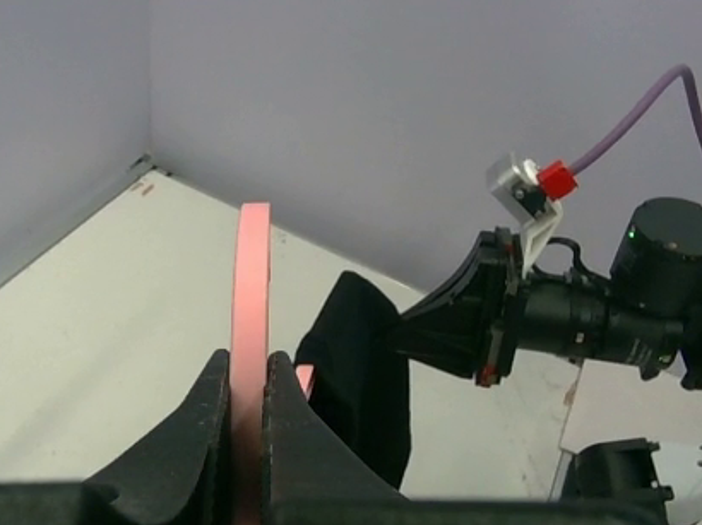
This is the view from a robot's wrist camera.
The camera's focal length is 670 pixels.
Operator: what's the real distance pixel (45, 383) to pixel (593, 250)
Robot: roughly 68.7cm
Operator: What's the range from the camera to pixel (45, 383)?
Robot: roughly 73.1cm
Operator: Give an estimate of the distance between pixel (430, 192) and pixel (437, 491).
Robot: roughly 39.2cm
